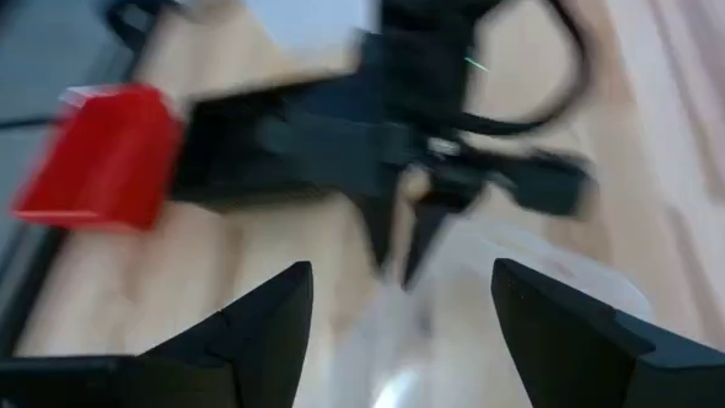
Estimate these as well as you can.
At what distance from the camera does point (60, 26) appear? Roughly is fine.
Answer:
2582 mm
Taking depth into account, what's the distance between point (178, 25) and point (60, 26)? Roughly is fine.
Answer:
2763 mm
How far does the camera sit from point (178, 25)? Roughly is fine.
Answer:
583 mm
Distance of point (683, 130) from the lens? Roughly is fine.
Answer:
324 mm
